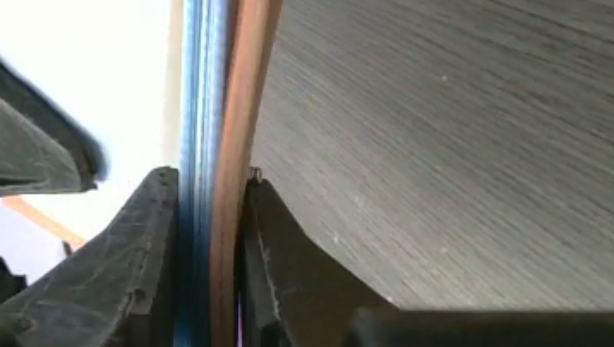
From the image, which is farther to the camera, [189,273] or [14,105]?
[14,105]

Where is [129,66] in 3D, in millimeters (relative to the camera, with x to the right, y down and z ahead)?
(-40, -24, 164)

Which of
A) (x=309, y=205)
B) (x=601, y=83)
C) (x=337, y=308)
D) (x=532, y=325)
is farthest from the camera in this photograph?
(x=309, y=205)

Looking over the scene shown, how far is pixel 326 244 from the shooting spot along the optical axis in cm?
28.2

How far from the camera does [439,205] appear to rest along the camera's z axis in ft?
0.721

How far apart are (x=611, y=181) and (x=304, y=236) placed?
89 millimetres

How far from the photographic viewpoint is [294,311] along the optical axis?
0.257 ft

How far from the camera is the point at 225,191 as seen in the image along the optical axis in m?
0.110

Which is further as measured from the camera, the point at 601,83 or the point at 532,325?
the point at 601,83

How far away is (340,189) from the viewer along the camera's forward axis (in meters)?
0.268

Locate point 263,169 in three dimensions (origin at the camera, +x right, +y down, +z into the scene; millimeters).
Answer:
(-20, -2, 324)

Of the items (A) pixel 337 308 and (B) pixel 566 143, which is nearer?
(A) pixel 337 308

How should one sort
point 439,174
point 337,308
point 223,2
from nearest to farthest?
point 337,308
point 223,2
point 439,174

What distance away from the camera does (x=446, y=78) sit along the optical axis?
0.686 feet

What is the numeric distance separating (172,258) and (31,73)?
3.79 inches

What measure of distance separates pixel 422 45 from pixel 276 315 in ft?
0.503

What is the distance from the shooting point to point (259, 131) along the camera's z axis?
1.065 ft

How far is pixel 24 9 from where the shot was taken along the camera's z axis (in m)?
0.174

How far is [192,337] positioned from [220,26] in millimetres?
48

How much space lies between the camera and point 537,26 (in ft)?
0.587

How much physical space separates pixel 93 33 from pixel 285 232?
8.5 cm

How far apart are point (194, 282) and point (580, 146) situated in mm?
100

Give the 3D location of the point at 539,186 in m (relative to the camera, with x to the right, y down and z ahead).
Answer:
(0.055, 0.003, 0.185)
